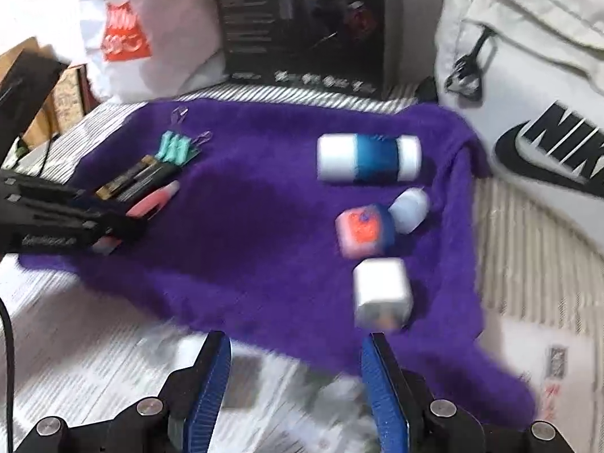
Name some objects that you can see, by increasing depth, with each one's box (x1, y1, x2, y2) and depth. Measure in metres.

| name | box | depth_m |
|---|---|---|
| orange and blue bottle | [336, 188, 429, 259] | 0.213 |
| purple cloth | [21, 99, 535, 427] | 0.239 |

